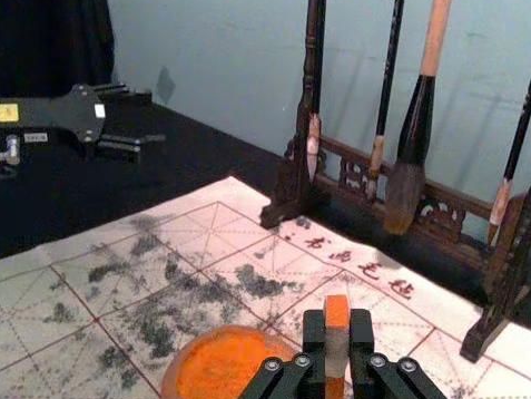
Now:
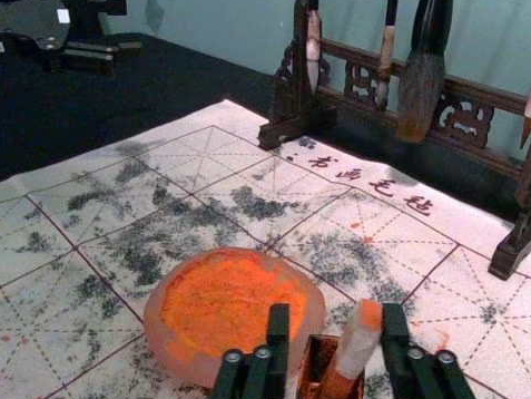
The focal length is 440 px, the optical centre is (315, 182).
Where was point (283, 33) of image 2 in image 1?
[284, 118]
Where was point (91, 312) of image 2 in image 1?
[112, 382]
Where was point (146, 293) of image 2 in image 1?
[161, 366]
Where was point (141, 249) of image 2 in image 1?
[156, 322]
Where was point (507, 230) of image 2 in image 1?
[477, 315]
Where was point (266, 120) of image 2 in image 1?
[268, 201]
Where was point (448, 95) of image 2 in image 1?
[427, 196]
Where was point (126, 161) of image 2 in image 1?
[140, 234]
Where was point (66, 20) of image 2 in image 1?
[102, 115]
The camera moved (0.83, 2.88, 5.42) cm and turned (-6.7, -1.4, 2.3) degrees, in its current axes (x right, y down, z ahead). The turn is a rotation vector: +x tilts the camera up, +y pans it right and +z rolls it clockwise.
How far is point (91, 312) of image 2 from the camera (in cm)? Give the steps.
Match in image 1: (112, 382)
Lens distortion: small
Corrected for the turn = (112, 382) rotated by (6.7, 1.4, -2.3) degrees = (140, 328)
Disparity in x = 140 - 91 = 49 px
Pixels from centre = 140 - 315 = -175 px
Depth = (focal length · move right - pixels from centre · move ahead) / disparity = (440 · 0.83 - (-175) · 5.42) / 49 = (365.2 - (-948.5)) / 49 = 1313.7 / 49 = 26.8 cm
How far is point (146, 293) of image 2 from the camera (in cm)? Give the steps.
Match in image 1: (161, 366)
Lens distortion: small
Corrected for the turn = (161, 366) rotated by (6.7, 1.4, -2.3) degrees = (185, 312)
Disparity in x = 185 - 146 = 39 px
Pixels from centre = 185 - 315 = -130 px
Depth = (focal length · move right - pixels from centre · move ahead) / disparity = (440 · 0.83 - (-130) · 5.42) / 39 = (365.2 - (-704.6)) / 39 = 1069.8 / 39 = 27.4 cm
